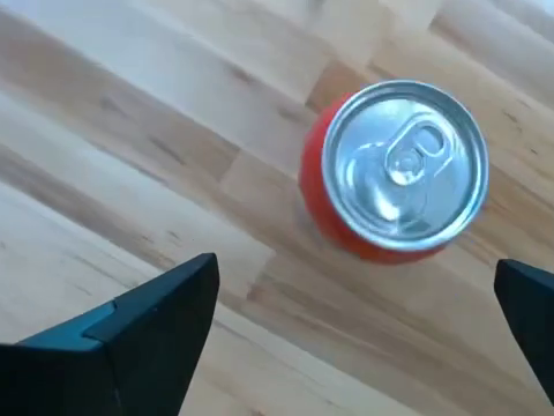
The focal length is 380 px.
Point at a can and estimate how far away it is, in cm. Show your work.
Pixel: (394, 175)
Opposite edges: (359, 91), (431, 254)
Span in pixels = sqrt((431 - 359)**2 + (254 - 91)**2) = 178 px
Physical span ~ 5.8 cm
Distance from the camera = focal length * physical span / span in pixels = 380 * 5.8 / 178 = 12.4 cm
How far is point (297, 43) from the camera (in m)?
0.242
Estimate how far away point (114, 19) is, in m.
0.230
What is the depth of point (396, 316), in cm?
23.8
